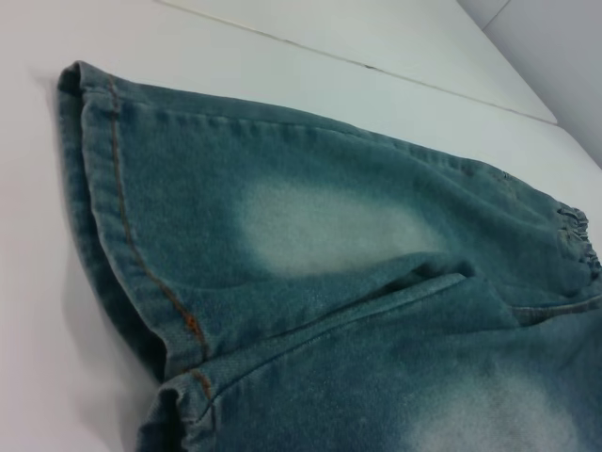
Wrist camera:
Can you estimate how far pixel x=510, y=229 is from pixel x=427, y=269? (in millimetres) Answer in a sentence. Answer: A string stretched from pixel x=427, y=269 to pixel x=510, y=229 would measure 154 mm.
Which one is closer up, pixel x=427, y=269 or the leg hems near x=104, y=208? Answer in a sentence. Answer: Checking pixel x=427, y=269 against the leg hems near x=104, y=208, the one with less depth is the leg hems near x=104, y=208.
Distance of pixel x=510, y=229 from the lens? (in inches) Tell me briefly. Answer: Pixel x=510, y=229 has a depth from the camera of 17.3 in.
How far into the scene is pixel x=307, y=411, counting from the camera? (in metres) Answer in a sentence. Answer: Seen from the camera, pixel x=307, y=411 lies at a depth of 0.234 m.
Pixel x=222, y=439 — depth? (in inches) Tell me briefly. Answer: The camera sees pixel x=222, y=439 at a depth of 8.0 in.
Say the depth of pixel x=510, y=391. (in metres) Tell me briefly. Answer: Pixel x=510, y=391 lies at roughly 0.319 m from the camera.
